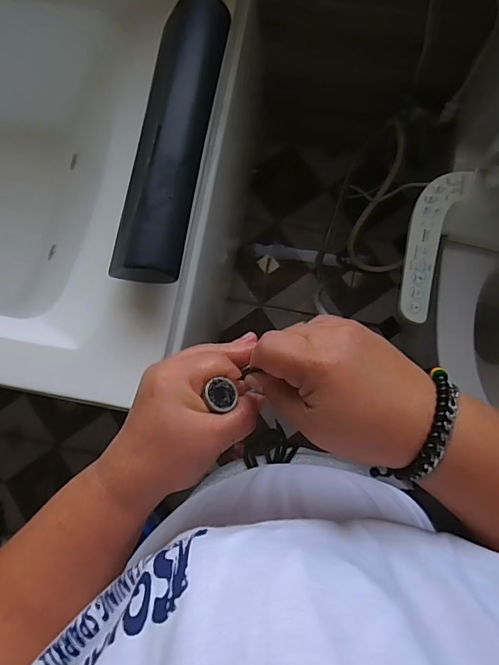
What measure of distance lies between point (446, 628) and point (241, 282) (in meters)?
0.975

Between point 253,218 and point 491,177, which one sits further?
point 253,218

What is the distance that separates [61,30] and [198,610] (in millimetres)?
1260

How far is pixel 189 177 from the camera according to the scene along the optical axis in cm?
57.0

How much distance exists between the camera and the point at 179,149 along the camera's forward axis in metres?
0.554

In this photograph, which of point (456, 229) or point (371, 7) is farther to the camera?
point (371, 7)

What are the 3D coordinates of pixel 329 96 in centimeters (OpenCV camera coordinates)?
(19.7, -58.3, 105.5)

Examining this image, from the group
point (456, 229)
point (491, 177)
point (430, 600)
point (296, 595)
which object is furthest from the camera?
point (456, 229)

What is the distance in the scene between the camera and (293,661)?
14.0 cm

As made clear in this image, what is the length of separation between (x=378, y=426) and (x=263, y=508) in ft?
0.437

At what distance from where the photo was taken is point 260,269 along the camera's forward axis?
1166mm

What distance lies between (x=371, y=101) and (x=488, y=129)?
44.1cm

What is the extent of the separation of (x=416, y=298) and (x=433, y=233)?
0.357 feet

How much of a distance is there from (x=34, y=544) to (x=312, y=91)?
1118 mm

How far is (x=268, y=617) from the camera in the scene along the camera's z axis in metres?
0.153

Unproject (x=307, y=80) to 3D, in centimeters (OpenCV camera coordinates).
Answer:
(14.3, -61.5, 104.5)

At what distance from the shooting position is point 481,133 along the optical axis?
0.689 meters

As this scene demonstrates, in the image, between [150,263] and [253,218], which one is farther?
[253,218]

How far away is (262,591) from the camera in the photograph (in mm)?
163

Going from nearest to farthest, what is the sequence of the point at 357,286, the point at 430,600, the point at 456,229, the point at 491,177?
the point at 430,600
the point at 491,177
the point at 456,229
the point at 357,286

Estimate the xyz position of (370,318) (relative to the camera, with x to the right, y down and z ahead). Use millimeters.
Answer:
(327, -37, 1161)

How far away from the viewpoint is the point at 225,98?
0.704 metres

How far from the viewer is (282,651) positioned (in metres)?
0.143
